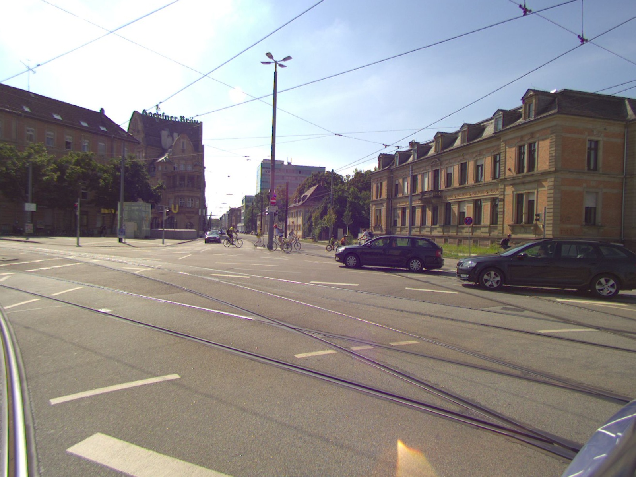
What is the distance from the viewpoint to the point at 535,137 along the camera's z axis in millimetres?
34111

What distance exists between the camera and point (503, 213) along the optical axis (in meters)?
37.3

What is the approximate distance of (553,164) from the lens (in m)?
32.3

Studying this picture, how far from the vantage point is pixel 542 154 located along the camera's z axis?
33.3m

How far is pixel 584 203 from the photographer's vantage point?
32.6m

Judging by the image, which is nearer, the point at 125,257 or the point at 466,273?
the point at 466,273

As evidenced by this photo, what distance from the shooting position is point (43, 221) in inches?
2115

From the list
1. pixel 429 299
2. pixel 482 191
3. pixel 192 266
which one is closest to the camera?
pixel 429 299

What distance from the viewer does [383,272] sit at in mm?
15104

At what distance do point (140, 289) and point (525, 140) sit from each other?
35374 mm

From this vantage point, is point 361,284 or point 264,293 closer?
point 264,293

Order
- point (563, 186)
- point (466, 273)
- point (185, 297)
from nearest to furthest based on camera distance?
point (185, 297) → point (466, 273) → point (563, 186)

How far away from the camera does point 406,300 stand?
28.8 ft

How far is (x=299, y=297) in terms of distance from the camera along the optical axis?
28.5 ft

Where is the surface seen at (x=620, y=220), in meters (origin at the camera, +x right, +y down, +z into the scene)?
(24.57, -1.42, 33.75)

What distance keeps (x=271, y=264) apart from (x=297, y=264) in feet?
3.44

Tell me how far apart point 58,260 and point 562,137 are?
34.8 metres

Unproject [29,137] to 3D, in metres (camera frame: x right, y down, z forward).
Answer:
(-33.85, -11.44, 44.16)

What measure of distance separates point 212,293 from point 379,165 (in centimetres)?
5730

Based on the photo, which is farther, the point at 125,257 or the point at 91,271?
the point at 125,257

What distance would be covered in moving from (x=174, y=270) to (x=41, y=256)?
8.24m

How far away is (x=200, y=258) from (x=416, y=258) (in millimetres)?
9793

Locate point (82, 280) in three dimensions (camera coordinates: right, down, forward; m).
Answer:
(-6.37, 1.08, 10.30)
